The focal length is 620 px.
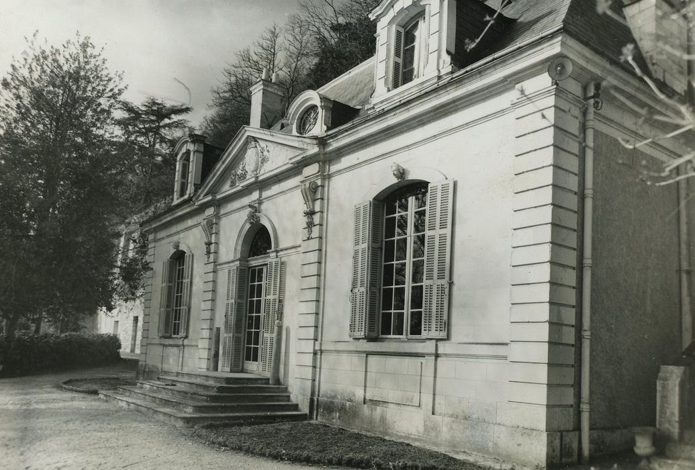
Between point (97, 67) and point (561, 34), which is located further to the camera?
point (97, 67)

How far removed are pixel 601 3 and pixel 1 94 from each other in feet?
54.5

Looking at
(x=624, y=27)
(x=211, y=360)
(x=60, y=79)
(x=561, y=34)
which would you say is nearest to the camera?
(x=561, y=34)

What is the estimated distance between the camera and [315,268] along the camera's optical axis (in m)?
9.80

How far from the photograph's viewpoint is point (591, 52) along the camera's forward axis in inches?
268

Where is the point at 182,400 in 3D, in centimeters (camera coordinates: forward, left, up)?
(935, 249, -250)

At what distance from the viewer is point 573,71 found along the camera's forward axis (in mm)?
6809

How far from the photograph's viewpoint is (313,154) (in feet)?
33.3

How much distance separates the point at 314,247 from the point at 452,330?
10.7 feet

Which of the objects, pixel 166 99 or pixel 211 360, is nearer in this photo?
pixel 211 360

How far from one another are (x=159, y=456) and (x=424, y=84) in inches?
223

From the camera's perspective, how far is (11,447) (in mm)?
6539

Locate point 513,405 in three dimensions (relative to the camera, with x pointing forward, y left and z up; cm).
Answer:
(642, -172, -176)

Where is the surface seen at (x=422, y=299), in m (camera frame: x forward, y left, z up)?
(7.96, -0.97, -0.82)

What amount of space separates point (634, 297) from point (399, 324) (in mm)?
2917

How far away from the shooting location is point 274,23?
17734 mm

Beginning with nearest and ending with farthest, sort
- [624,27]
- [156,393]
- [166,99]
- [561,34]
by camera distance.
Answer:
[561,34]
[624,27]
[156,393]
[166,99]

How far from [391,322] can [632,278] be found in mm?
3049

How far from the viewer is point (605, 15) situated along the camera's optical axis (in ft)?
26.2

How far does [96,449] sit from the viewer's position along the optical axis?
6539mm

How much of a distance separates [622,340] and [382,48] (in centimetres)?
528

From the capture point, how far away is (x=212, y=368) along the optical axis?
12.5 m

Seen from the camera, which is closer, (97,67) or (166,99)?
(97,67)
